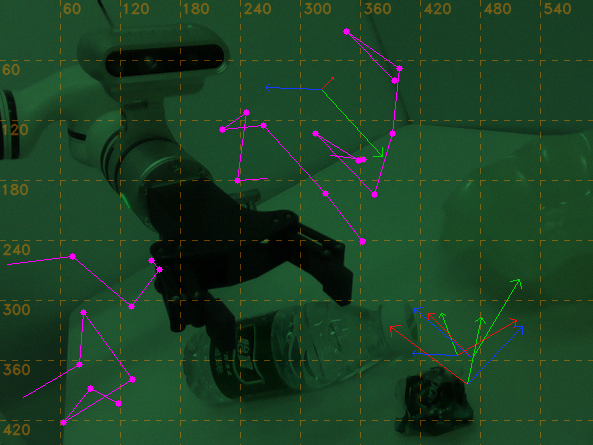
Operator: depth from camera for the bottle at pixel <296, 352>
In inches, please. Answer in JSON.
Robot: {"estimate_in": 15.6}
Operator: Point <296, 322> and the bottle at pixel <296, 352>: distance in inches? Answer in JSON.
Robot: {"estimate_in": 0.9}
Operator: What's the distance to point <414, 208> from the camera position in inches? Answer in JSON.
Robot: {"estimate_in": 24.6}
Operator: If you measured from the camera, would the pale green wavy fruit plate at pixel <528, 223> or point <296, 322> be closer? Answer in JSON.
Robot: {"estimate": "point <296, 322>"}
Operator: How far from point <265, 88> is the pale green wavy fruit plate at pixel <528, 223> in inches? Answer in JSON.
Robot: {"estimate_in": 19.4}
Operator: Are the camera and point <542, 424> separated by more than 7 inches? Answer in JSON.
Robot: {"estimate": true}
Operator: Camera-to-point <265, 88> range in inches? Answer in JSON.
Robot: {"estimate_in": 33.6}
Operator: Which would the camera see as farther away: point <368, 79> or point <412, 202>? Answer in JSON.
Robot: {"estimate": "point <368, 79>"}
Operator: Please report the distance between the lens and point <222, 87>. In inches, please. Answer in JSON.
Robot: {"estimate_in": 32.9}
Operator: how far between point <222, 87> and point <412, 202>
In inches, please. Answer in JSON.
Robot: {"estimate_in": 14.1}
